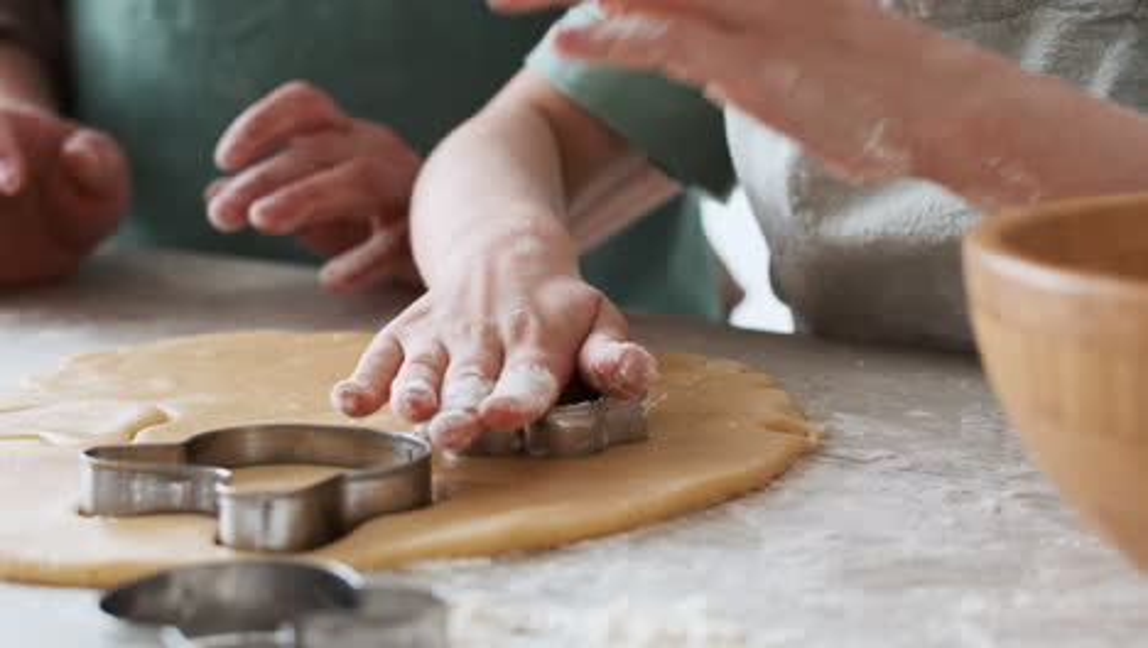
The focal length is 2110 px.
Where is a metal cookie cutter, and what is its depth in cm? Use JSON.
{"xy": [263, 511], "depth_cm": 52.2}
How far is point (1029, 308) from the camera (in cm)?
44.8
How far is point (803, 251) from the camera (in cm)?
77.2
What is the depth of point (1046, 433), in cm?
45.6
